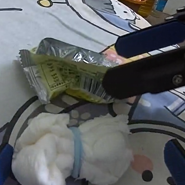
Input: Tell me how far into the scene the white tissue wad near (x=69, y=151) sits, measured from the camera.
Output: 96 mm
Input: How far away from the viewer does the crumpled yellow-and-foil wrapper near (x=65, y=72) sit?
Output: 135 mm
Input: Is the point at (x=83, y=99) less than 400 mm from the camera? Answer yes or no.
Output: yes
